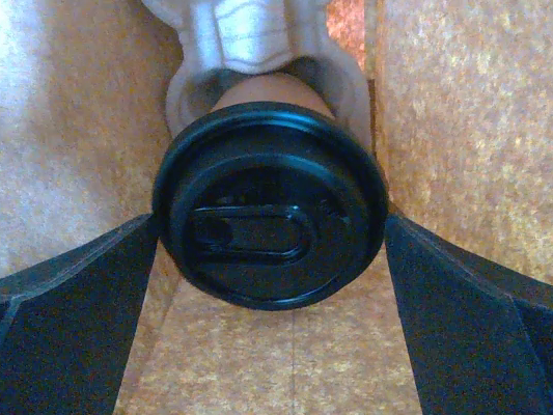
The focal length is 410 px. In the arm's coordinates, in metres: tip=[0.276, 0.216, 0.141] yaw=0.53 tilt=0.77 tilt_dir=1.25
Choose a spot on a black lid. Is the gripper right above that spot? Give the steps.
Black lid: at (269, 196)
Where the gripper would land: (269, 223)
Offset right in the picture ≈ -0.005 m
Offset up in the picture ≈ 0.015 m
Picture right, in the arm's axes = (cos(yaw), sin(yaw)) = (cos(0.53), sin(0.53)) = (0.863, 0.506)
Picture up, in the arm's axes = (-sin(yaw), cos(yaw)) = (-0.506, 0.863)
Move = offset right × picture right + offset up × picture up = -0.005 × (0.863, 0.506) + 0.015 × (-0.506, 0.863) = (-0.012, 0.010) m
New position = tip + move = (0.276, 0.216) + (-0.012, 0.010) = (0.264, 0.226) m
Distance to move = √((-0.012)² + 0.010²) = 0.016 m
Lined up (within 0.02 m)? 0.016 < 0.02, so yes
